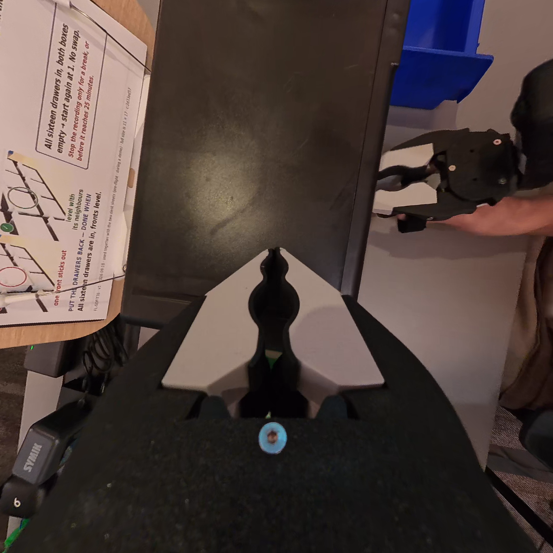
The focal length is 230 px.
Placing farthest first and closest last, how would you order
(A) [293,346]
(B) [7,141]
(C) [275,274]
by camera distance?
(B) [7,141] > (C) [275,274] > (A) [293,346]

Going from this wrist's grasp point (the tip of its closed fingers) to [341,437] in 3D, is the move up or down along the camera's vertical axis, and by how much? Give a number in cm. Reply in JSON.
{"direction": "down", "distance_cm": 4.9}

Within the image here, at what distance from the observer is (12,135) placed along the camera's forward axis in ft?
0.577

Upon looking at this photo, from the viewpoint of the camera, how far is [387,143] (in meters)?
0.357

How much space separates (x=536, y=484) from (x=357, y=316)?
164.1 cm

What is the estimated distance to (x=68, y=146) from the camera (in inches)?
7.91

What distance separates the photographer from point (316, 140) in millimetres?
150

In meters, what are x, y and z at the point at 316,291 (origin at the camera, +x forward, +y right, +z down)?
(0.100, 0.017, 0.006)

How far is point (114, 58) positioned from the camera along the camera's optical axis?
0.713 ft

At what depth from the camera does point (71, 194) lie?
208mm

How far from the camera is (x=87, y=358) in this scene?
1.243 feet

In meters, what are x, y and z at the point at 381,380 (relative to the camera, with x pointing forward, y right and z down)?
(0.065, 0.030, 0.029)

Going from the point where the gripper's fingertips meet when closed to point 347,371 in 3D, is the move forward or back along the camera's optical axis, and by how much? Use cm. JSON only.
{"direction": "back", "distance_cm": 8.5}

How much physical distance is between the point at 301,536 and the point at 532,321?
0.549 meters

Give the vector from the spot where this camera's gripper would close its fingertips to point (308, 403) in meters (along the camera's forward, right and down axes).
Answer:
(0.202, 0.049, 0.209)

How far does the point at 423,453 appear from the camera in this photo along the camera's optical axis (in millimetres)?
50

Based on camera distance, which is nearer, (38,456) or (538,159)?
(538,159)

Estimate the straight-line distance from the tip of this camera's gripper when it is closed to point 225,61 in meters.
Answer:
0.131

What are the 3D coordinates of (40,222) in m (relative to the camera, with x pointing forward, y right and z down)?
(0.195, -0.198, -0.045)

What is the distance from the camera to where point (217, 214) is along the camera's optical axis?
0.509 feet

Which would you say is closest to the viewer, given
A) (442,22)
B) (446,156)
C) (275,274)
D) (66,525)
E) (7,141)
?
(66,525)

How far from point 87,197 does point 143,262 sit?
0.122m

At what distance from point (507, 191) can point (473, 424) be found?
0.357 m

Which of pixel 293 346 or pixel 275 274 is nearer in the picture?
pixel 293 346

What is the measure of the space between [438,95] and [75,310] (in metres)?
0.509

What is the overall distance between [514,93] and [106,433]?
1.907 ft

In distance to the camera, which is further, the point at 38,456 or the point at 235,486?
the point at 38,456
